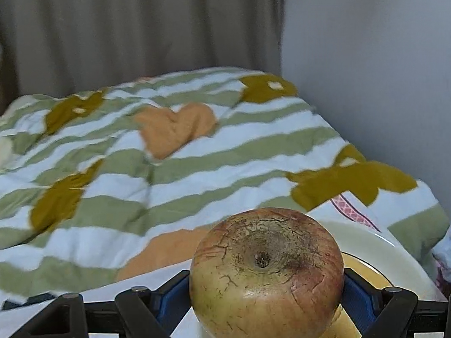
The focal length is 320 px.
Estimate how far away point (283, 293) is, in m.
0.114
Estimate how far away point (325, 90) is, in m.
1.035
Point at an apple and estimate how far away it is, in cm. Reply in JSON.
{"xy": [266, 281], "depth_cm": 11.7}
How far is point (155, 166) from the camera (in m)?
0.693
